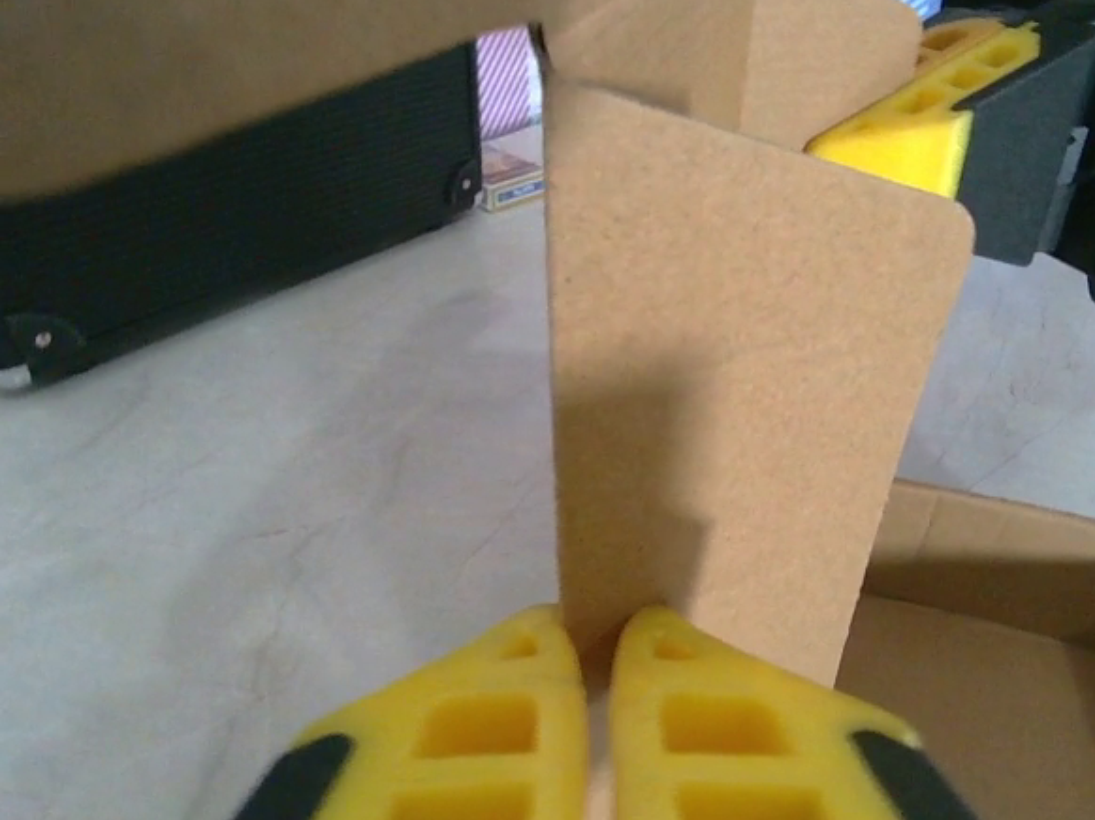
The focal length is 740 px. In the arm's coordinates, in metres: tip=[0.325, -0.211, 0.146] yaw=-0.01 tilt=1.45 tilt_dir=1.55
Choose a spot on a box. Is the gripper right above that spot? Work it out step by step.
Box: pixel (1030, 634)
Going straight down, the gripper lands at: (597, 658)
Error right in the picture ≈ 0.146 m
Error up in the picture ≈ 0.095 m
Picture right, in the arm's axes = (cos(yaw), sin(yaw)) = (cos(-0.01), sin(-0.01)) = (1.000, -0.010)
Picture up, in the arm's axes = (-sin(yaw), cos(yaw)) = (0.010, 1.000)
Move = error right * picture right + error up * picture up = 0.146 * (1.000, -0.010) + 0.095 * (0.010, 1.000) = (0.147, 0.094) m
Goal = tip + move = (0.325, -0.211) + (0.147, 0.094) = (0.472, -0.117) m
Distance to move = sqrt(0.147^2 + 0.094^2) = 0.174 m
Lined up (within 0.02 m)? 0.174 >= 0.02, so no
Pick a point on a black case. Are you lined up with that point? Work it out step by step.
Black case: pixel (119, 262)
Going straight down, the gripper lands at: (597, 658)
Error right in the picture ≈ -0.214 m
Error up in the picture ≈ 0.253 m
Picture right, in the arm's axes = (cos(yaw), sin(yaw)) = (cos(-0.01), sin(-0.01)) = (1.000, -0.010)
Picture up, in the arm's axes = (-sin(yaw), cos(yaw)) = (0.010, 1.000)
Move = error right * picture right + error up * picture up = -0.214 * (1.000, -0.010) + 0.253 * (0.010, 1.000) = (-0.211, 0.255) m
Goal = tip + move = (0.325, -0.211) + (-0.211, 0.255) = (0.114, 0.044) m
Distance to move = sqrt((-0.211)^2 + 0.255^2) = 0.331 m
Lined up (within 0.02 m)? 0.331 >= 0.02, so no
